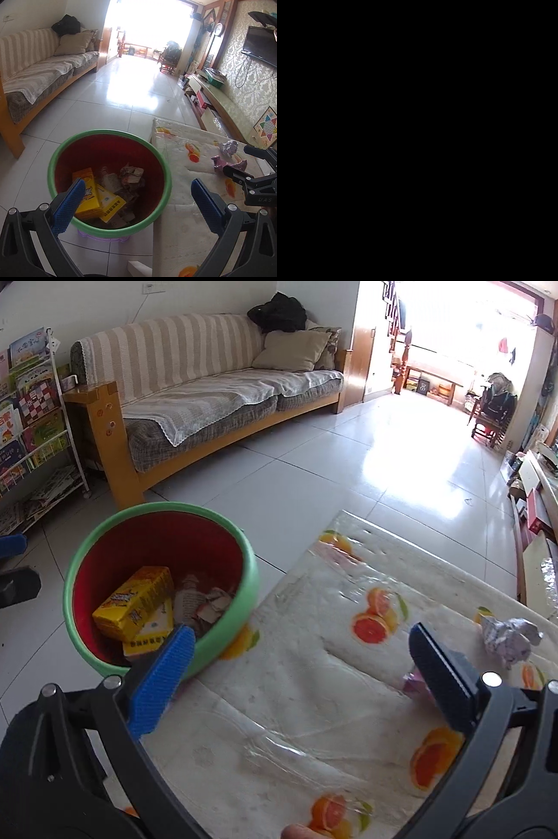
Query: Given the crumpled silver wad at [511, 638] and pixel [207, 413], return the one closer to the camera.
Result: the crumpled silver wad at [511, 638]
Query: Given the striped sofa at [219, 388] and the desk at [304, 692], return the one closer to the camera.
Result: the desk
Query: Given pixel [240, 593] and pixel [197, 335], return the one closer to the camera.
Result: pixel [240, 593]
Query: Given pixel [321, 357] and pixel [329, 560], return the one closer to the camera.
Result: pixel [329, 560]
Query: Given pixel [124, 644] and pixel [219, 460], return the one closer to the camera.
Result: pixel [124, 644]
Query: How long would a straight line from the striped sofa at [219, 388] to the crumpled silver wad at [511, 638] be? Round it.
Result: around 55 inches
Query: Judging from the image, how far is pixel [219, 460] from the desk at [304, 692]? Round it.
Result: around 53 inches
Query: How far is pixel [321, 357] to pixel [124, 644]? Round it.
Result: around 83 inches
